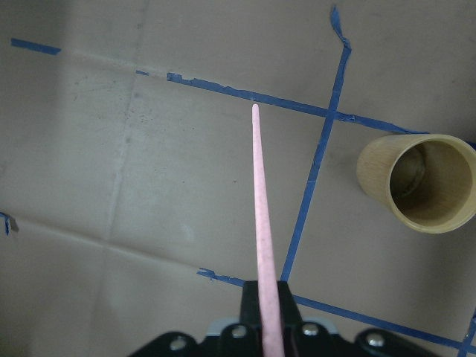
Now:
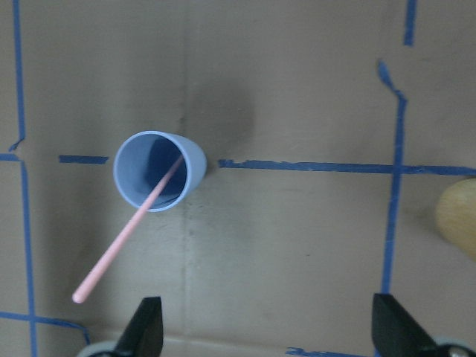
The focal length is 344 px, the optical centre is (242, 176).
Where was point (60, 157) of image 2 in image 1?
[12, 40]
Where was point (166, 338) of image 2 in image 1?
[86, 240]
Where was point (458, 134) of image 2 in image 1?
[392, 91]
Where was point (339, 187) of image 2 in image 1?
[275, 121]
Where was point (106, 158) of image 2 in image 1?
[58, 50]
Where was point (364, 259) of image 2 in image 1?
[284, 194]
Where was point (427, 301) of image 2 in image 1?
[333, 243]
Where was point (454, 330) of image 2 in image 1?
[351, 274]
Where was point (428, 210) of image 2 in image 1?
[350, 157]
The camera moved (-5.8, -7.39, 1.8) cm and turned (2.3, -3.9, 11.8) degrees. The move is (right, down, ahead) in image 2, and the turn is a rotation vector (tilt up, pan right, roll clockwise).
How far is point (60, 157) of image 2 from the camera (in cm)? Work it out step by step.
Same point in image 1: (12, 40)
Lens distortion: small
With the camera's turn undone = (12, 40) rotated by (-2.3, 3.9, -11.8) degrees = (27, 106)
Shift in y = 106 - 157 = -51 px
Pixels from centre = 106 - 176 = -70 px
Depth = (focal length * move down - pixels from centre * move ahead) / shift = (344 * (-7.39) - (-70) * 1.8) / (-51) = (-2542.16 - (-126)) / (-51) = -2416.16 / (-51) = 47.4 cm
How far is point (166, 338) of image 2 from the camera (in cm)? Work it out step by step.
Same point in image 1: (86, 240)
Lens distortion: small
With the camera's turn undone = (86, 240) rotated by (-2.3, 3.9, -11.8) degrees = (129, 280)
Shift in y = 280 - 338 = -58 px
Pixels from centre = 280 - 176 = 104 px
Depth = (focal length * move down - pixels from centre * move ahead) / shift = (344 * (-7.39) - 104 * 1.8) / (-58) = (-2542.16 - 187.2) / (-58) = -2729.36 / (-58) = 47.1 cm
